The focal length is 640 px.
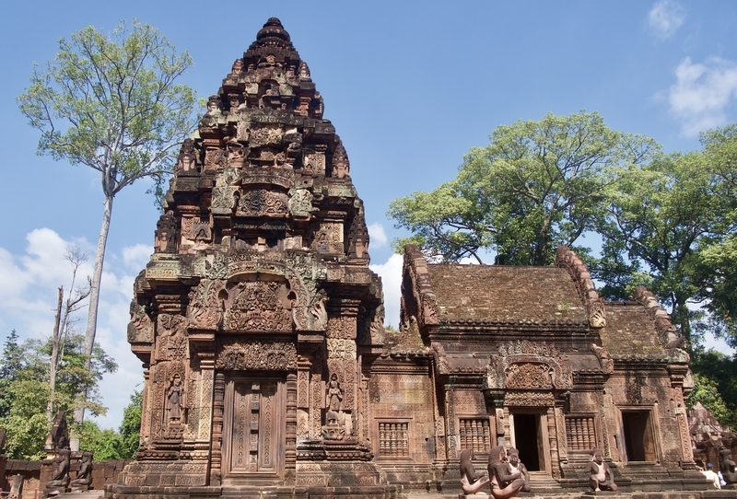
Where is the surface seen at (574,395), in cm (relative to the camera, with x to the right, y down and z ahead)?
(488, 346, 1520)

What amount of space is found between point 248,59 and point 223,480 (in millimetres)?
9254

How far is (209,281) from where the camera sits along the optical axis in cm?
1015

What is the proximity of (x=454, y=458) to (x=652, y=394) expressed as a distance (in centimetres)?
575

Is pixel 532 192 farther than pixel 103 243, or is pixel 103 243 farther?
pixel 532 192

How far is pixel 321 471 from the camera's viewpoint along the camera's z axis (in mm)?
9625

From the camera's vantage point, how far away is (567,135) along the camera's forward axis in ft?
92.6

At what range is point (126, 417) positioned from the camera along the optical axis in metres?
25.4

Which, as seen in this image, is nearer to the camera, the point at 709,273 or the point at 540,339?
the point at 540,339

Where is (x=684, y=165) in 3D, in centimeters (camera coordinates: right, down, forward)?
(1287, -343, 2606)

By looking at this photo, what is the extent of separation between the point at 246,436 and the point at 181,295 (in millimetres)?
2624

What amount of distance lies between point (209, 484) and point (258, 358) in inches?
78.3

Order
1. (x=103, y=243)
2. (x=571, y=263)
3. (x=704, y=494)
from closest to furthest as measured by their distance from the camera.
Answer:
(x=704, y=494)
(x=571, y=263)
(x=103, y=243)

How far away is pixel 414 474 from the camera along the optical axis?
14312mm

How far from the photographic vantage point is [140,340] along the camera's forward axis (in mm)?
12031

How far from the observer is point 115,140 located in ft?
81.9

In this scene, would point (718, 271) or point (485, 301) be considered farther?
point (718, 271)

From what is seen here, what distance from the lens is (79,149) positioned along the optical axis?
2456 cm

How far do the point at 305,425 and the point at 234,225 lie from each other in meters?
3.67

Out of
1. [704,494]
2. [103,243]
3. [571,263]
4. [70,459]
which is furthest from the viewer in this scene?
[103,243]

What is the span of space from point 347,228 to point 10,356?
25550 mm

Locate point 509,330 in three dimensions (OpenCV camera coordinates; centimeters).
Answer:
(348, 200, 1575)

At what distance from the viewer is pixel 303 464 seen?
9648mm
